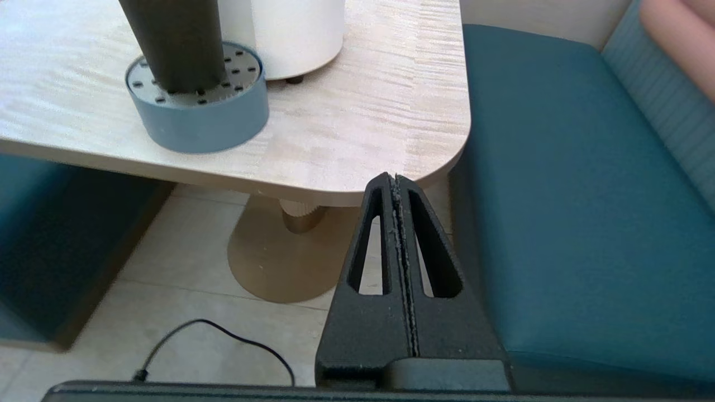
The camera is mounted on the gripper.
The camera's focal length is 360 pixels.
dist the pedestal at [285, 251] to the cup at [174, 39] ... 0.871 metres
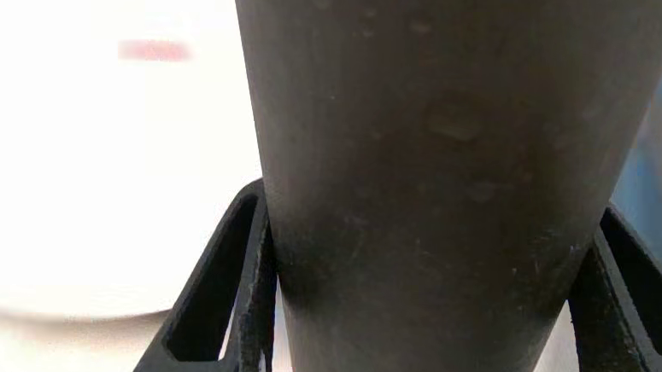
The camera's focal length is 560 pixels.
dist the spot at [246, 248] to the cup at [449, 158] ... 0.059 metres
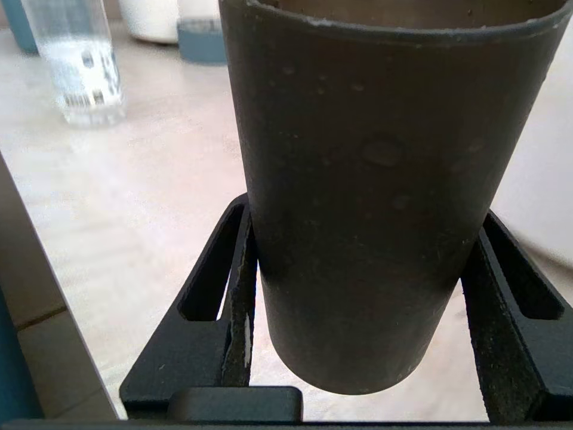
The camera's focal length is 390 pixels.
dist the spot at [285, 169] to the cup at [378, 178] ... 0.019 metres
